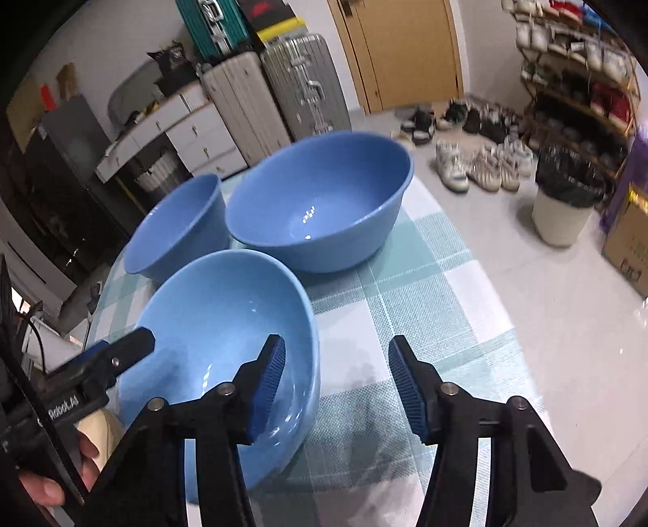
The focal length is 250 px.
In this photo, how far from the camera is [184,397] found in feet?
0.55

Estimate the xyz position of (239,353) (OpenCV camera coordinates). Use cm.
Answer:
(-8.0, 6.0, 19.0)

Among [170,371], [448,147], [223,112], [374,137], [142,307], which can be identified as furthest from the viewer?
[223,112]

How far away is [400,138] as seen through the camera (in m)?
1.18

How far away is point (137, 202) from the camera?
1.35 m

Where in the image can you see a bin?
[563,211]

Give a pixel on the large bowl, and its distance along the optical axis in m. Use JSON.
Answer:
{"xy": [324, 202], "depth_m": 0.271}

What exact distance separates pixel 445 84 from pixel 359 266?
2.15m

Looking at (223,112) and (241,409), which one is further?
(223,112)

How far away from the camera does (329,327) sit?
8.22 inches

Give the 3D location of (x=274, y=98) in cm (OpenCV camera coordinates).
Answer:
(-33.1, -98.5, 104.8)

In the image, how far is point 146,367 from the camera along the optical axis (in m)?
0.15

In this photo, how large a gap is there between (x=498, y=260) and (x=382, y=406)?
2.391 ft

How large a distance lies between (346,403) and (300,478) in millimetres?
71

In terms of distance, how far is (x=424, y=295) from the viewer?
0.20 meters

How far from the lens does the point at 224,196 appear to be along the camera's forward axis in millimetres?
413

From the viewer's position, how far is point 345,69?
1.28 m

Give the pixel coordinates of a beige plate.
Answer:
(101, 425)

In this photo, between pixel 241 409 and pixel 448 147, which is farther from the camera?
pixel 448 147

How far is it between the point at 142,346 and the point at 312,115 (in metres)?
1.38
